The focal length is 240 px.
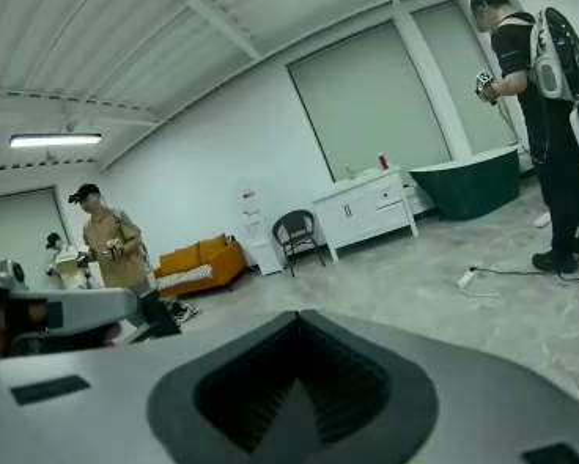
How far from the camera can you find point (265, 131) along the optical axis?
3048mm

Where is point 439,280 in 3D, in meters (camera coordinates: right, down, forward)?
(1.091, 0.386, 1.566)

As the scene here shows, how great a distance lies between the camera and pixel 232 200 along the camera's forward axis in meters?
3.443

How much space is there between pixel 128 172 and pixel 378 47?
4617mm

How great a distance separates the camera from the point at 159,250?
4.116 m

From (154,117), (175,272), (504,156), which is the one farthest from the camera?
(175,272)

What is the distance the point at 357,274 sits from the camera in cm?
225.0

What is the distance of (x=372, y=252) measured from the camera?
2571 millimetres

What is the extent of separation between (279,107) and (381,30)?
1.780 m

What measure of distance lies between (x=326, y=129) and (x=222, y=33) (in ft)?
5.744

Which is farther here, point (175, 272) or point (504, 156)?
point (175, 272)

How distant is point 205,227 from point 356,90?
3.012 meters

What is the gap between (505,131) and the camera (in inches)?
88.61

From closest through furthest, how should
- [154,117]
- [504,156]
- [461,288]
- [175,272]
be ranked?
1. [461,288]
2. [504,156]
3. [154,117]
4. [175,272]

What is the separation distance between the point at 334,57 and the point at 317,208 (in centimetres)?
207.0

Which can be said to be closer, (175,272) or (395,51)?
(395,51)

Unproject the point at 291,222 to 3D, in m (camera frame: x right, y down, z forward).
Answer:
(0.030, -0.121, 3.096)

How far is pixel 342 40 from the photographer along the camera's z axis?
8.164 ft

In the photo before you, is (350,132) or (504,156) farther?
(350,132)

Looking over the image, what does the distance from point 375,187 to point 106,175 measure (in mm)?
4941

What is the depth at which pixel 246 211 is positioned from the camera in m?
3.106

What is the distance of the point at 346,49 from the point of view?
252.9cm

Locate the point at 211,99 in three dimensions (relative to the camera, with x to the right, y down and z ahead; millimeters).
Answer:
(-1182, -1926, 3092)
